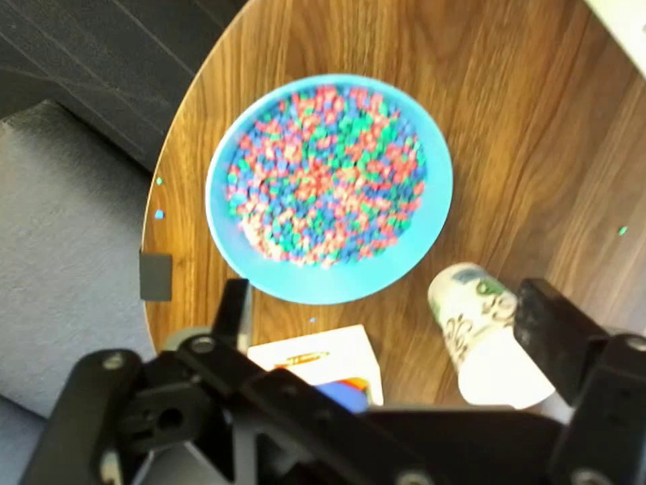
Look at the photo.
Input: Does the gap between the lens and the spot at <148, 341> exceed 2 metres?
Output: No.
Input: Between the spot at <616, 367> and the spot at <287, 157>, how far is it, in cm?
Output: Roughly 28.8 centimetres in a straight line.
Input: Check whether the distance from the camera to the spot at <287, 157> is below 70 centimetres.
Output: Yes.
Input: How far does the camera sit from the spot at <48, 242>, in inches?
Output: Maybe 41.0 inches.
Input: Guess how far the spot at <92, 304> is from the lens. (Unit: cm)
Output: Somewhere near 112.0 centimetres.
